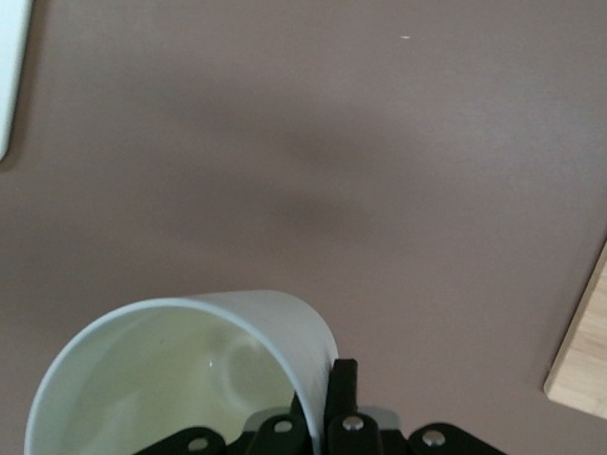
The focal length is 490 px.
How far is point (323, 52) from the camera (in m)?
0.428
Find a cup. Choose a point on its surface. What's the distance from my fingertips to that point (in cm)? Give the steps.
Where the fingertips would meet: at (329, 385), depth ≈ 16.4 cm
Cup: at (161, 366), depth ≈ 18.1 cm
Ahead = object depth − fingertip depth = 18.1 − 16.4 = 1.7 cm
Right of the fingertips ≈ -6.4 cm
Down from the fingertips ≈ -0.1 cm
Total distance = √(ahead² + right² + down²) = √(1.7² + (-6.4)² + (-0.1)²) = 6.6 cm
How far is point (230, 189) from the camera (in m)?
0.456
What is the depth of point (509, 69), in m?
0.416
